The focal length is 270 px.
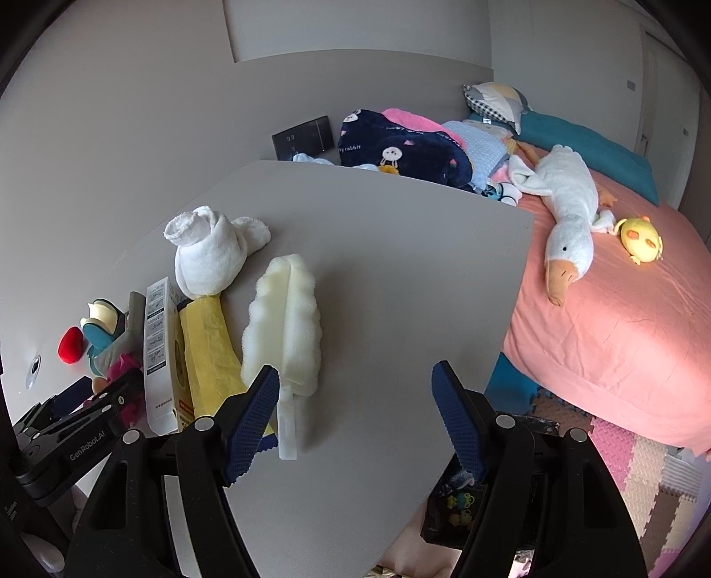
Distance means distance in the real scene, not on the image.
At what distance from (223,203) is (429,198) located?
0.950 feet

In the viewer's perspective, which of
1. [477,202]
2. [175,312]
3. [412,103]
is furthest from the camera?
[412,103]

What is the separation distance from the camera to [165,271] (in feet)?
0.86

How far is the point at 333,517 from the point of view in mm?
105

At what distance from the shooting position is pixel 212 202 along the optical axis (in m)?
0.37

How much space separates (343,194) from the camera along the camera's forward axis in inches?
12.28

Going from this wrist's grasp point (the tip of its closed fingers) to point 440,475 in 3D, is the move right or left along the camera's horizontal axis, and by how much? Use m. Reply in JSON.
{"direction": "right", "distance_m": 0.043}

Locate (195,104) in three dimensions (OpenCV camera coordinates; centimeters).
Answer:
(-27.0, -32.7, 31.2)

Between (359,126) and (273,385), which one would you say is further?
(359,126)

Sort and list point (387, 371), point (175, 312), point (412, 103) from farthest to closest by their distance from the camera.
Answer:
point (412, 103)
point (175, 312)
point (387, 371)

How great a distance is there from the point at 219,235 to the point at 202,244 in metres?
0.01

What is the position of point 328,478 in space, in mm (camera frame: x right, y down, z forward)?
(-14, 93, 119)

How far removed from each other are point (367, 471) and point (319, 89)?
696 mm

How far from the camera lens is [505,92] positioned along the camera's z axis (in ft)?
3.81

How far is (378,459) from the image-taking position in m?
0.12

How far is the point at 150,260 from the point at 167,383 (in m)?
0.24

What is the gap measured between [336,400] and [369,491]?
56 mm

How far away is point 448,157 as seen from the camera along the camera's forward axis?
1.475 feet

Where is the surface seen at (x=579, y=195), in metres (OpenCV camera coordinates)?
(0.698, -0.322, 0.591)

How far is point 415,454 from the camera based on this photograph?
0.407ft

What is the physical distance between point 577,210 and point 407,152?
56.1 centimetres

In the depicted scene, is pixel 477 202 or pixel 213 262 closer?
pixel 213 262

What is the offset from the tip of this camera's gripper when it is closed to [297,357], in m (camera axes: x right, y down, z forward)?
(-0.029, -0.008, 0.000)

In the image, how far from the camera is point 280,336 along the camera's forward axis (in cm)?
13.3

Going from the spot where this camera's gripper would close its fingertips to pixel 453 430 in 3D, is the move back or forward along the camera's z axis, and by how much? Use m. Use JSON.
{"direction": "back", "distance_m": 0.043}

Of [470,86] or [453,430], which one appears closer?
[453,430]

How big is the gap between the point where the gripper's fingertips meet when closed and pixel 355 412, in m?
0.03
